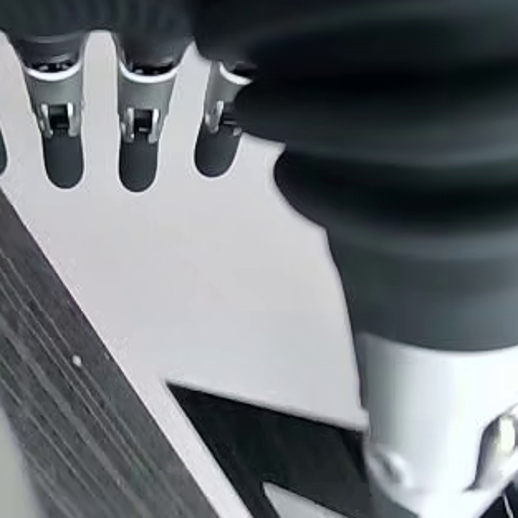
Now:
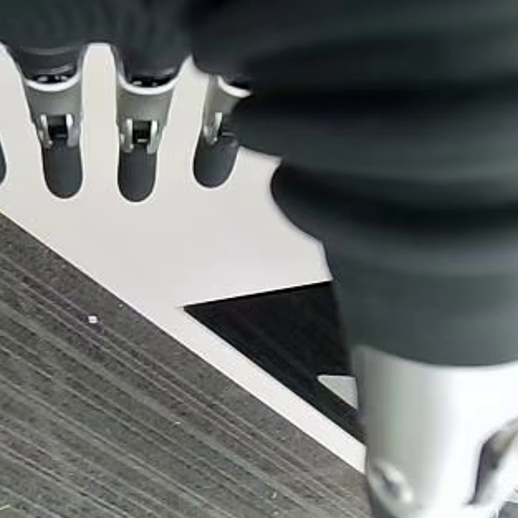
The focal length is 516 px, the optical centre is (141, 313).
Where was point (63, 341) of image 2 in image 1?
[42, 371]
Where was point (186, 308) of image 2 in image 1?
[166, 382]
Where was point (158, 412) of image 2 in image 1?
[104, 465]
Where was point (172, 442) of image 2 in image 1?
[107, 498]
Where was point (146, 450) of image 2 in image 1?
[81, 498]
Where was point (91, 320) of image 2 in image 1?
[75, 360]
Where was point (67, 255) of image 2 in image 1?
[74, 293]
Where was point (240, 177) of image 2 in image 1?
[274, 309]
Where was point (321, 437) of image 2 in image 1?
out of view
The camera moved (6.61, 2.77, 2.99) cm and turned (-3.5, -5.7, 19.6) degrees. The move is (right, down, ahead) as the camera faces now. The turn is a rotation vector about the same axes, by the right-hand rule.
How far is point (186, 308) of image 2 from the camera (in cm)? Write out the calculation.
In image 1: (166, 382)
Lens distortion: small
Corrected for the turn = (166, 382) rotated by (3.5, 5.7, -19.6) degrees = (233, 330)
Disparity in x = 233 - 186 = 47 px
Pixels from centre = 233 - 141 = 92 px
Depth = (focal length × move right - pixels from centre × move ahead) / disparity = (516 × 6.61 - 92 × 2.99) / 47 = (3410.76 - 275.08) / 47 = 3135.68 / 47 = 66.7 cm
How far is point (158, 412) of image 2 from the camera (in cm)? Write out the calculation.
In image 1: (104, 465)
Lens distortion: small
Corrected for the turn = (104, 465) rotated by (3.5, 5.7, -19.6) degrees = (202, 427)
Disparity in x = 202 - 158 = 44 px
Pixels from centre = 202 - 141 = 61 px
Depth = (focal length × move right - pixels from centre × move ahead) / disparity = (516 × 6.61 - 61 × 2.99) / 44 = (3410.76 - 182.39) / 44 = 3228.37 / 44 = 73.4 cm
